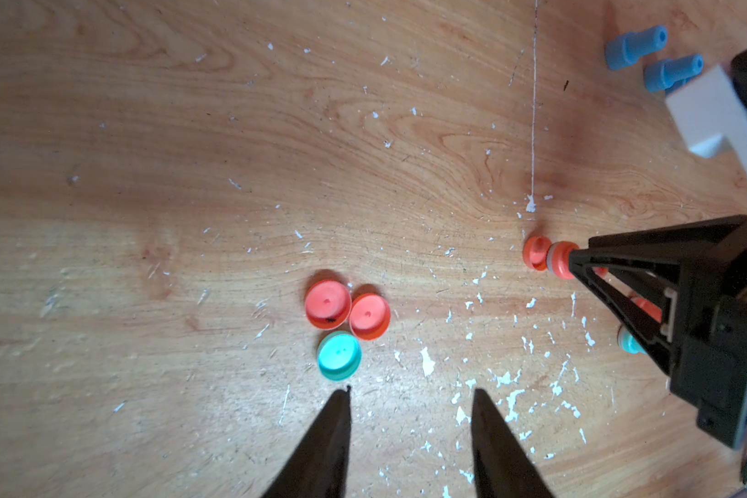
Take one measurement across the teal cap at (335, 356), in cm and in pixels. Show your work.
Real size ≈ 2.7 cm
Endpoints: (316, 356), (362, 356)
Size in pixels = 362 − 316 = 46 px
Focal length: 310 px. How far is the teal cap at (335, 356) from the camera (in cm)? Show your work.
Depth = focal length × real size / size in pixels = 310 × 2.7 / 46 = 18.2 cm
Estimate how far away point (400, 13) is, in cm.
19.3
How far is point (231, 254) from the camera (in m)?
0.161
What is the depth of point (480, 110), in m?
0.224
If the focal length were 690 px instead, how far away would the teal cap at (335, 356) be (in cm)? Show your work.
Depth = focal length × real size / size in pixels = 690 × 2.7 / 46 = 40.5 cm
